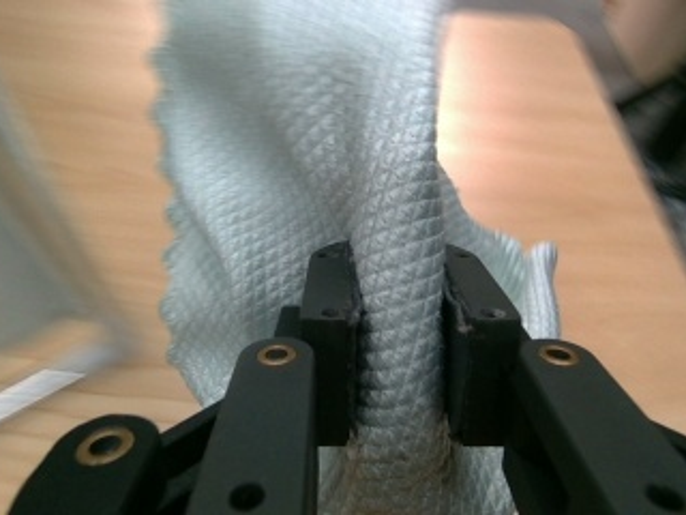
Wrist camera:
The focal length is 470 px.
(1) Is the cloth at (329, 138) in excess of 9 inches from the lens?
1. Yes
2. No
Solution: 2. No
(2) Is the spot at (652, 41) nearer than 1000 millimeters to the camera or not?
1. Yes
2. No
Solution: 2. No
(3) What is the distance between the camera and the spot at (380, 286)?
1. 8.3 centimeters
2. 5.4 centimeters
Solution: 1. 8.3 centimeters
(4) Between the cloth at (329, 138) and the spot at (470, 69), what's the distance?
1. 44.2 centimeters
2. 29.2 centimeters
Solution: 2. 29.2 centimeters
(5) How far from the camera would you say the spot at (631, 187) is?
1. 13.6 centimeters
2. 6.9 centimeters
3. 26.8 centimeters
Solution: 3. 26.8 centimeters
